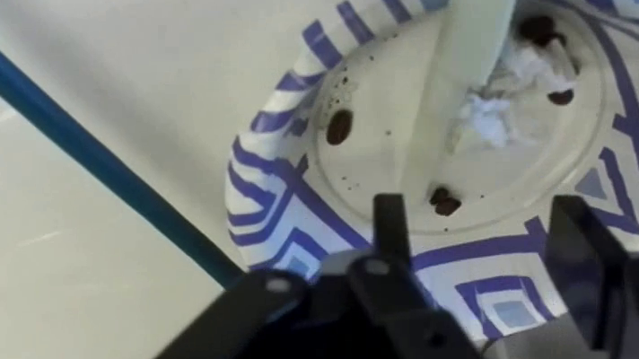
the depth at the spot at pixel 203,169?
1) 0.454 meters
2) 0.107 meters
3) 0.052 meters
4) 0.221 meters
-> 4)
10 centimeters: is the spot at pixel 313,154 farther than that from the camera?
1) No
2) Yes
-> 2)
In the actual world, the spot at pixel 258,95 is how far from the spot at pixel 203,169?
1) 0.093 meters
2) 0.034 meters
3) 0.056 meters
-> 2)
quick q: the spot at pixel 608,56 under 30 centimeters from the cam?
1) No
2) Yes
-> 2)
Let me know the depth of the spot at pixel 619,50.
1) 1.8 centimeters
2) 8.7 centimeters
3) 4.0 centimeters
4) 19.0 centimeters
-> 4)
